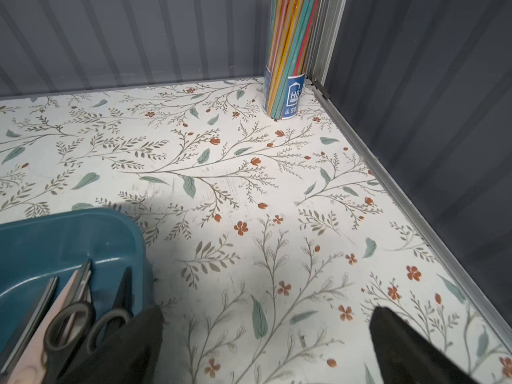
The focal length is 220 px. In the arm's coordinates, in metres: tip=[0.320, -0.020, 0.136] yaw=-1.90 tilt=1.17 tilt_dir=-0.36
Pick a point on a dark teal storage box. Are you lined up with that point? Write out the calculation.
Dark teal storage box: pixel (15, 254)
Spot straight below the gripper: (259, 357)
Error right in the picture ≈ -0.213 m
Error up in the picture ≈ 0.059 m
Picture right, in the arm's axes = (cos(yaw), sin(yaw)) = (cos(-1.90), sin(-1.90)) = (-0.323, -0.946)
Picture up, in the arm's axes = (-sin(yaw), cos(yaw)) = (0.946, -0.323)
Move = error right · picture right + error up · picture up = -0.213 · (-0.323, -0.946) + 0.059 · (0.946, -0.323) = (0.125, 0.182) m
New position = tip + move = (0.320, -0.020) + (0.125, 0.182) = (0.445, 0.162) m
Length of the move = √(0.125² + 0.182²) = 0.221 m
Lined up (within 0.02 m)? 0.221 ≥ 0.02, so no
